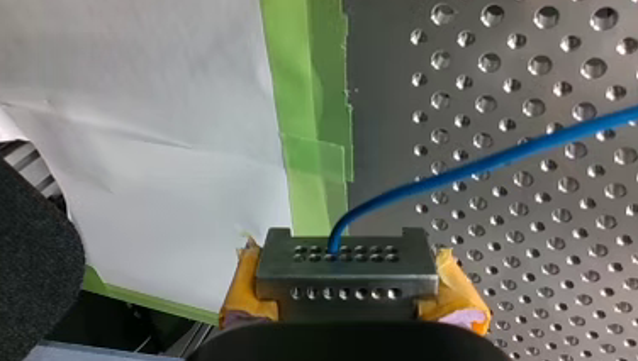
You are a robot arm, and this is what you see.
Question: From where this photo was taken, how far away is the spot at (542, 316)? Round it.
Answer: 0.31 meters

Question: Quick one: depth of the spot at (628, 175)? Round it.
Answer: 0.23 meters

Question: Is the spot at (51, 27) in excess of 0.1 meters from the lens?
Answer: Yes

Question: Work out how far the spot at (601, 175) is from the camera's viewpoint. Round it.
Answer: 0.23 meters

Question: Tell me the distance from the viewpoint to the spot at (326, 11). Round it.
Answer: 0.23 meters

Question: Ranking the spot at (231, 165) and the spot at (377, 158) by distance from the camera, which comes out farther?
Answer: The spot at (231, 165)

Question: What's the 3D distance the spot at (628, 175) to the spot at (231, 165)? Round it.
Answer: 0.22 meters

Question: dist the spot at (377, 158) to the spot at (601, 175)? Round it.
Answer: 0.11 meters

